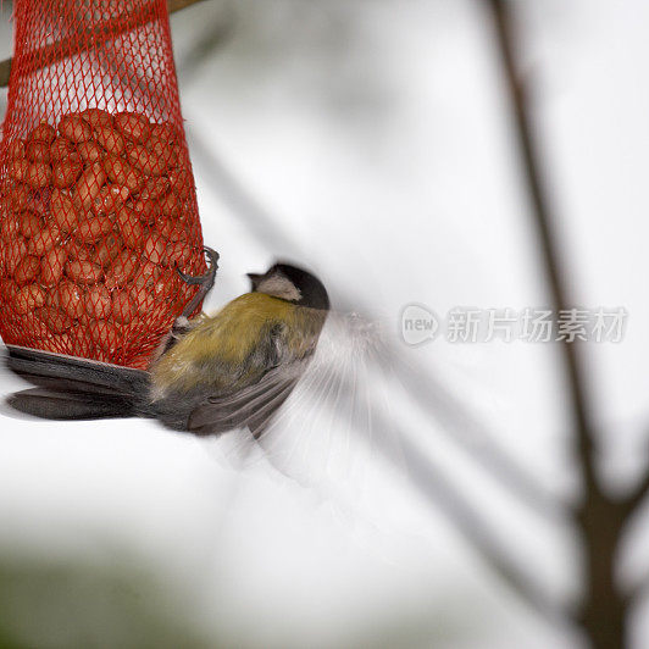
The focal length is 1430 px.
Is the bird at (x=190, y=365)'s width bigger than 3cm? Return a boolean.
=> true
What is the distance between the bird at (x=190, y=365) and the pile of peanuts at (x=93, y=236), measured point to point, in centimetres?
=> 7.5cm
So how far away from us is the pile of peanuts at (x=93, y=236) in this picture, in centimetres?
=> 53.7cm
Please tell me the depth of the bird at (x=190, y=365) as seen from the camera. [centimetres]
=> 58.0cm
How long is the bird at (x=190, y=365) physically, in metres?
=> 0.133m
